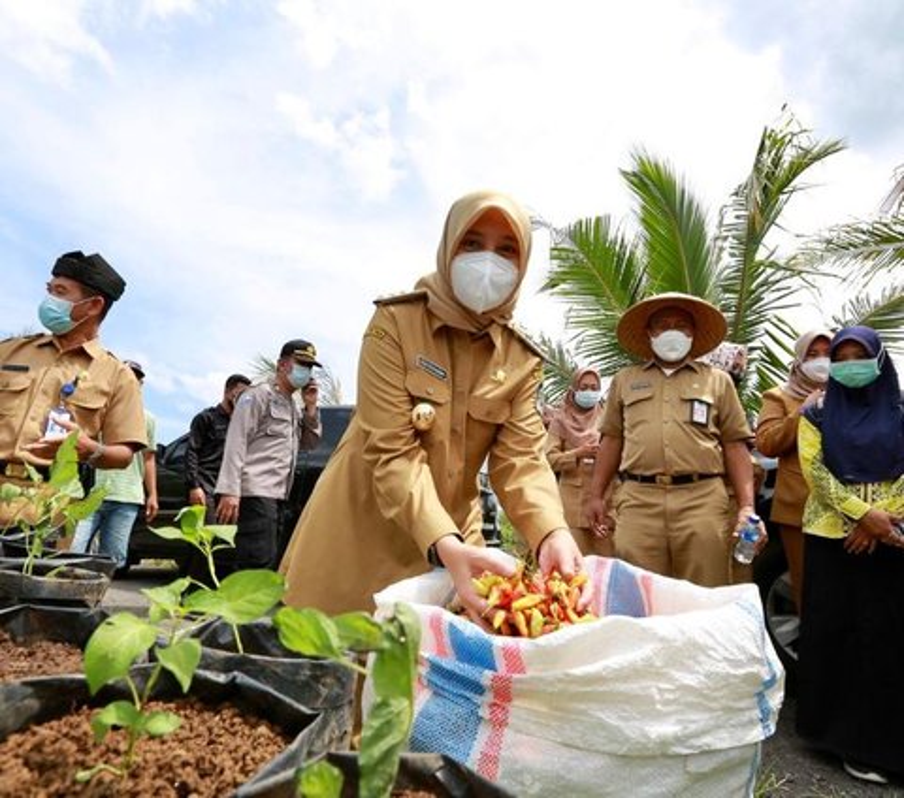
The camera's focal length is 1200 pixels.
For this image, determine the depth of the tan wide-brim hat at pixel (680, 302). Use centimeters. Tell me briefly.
The camera sees the tan wide-brim hat at pixel (680, 302) at a depth of 434.5cm.
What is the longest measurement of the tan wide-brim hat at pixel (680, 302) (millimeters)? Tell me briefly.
At full length, the tan wide-brim hat at pixel (680, 302) measures close to 399mm.
